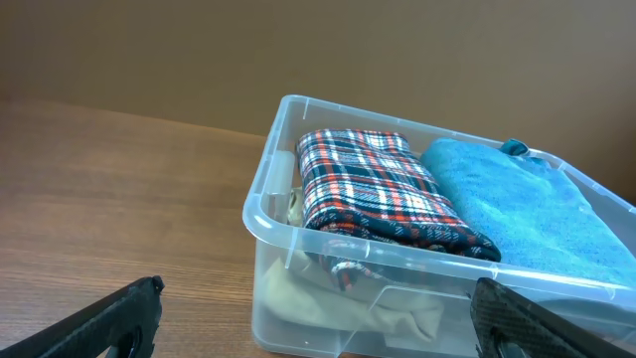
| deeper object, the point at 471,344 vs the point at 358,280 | the point at 471,344 |
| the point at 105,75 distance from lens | 53.0 centimeters |
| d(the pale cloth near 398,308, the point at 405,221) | 6.4 centimeters |
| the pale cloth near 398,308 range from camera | 23.3 centimeters |
